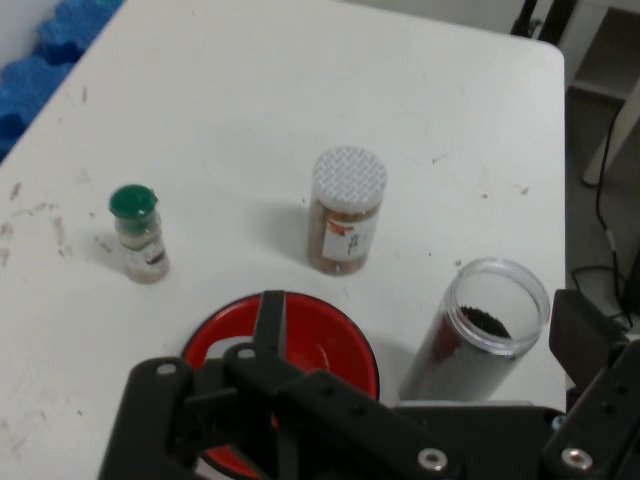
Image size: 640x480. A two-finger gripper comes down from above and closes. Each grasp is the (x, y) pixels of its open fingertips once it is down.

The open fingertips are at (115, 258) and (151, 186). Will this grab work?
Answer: Yes

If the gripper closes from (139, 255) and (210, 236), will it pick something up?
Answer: No

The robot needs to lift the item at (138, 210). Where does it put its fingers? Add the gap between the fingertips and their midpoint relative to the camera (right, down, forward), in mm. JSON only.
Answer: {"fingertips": [[102, 230], [172, 213]], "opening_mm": 59, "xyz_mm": [-157, -15, 520]}

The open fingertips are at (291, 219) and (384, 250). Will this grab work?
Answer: No

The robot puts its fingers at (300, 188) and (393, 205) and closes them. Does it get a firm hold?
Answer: Yes

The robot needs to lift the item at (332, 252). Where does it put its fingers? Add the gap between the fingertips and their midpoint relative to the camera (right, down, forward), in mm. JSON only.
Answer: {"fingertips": [[300, 188], [394, 204]], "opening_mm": 85, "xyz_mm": [23, -38, 536]}

